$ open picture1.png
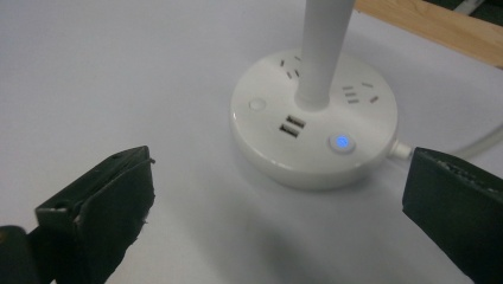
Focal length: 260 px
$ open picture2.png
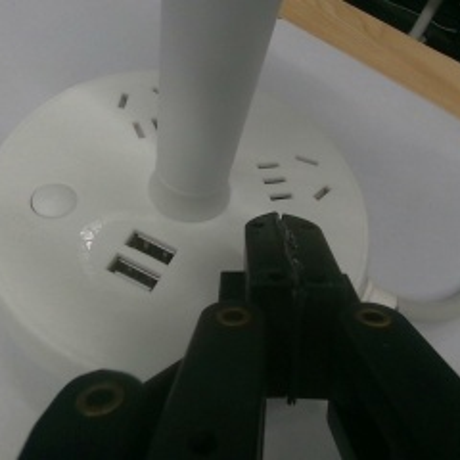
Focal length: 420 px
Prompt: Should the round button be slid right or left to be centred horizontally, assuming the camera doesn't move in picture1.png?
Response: left

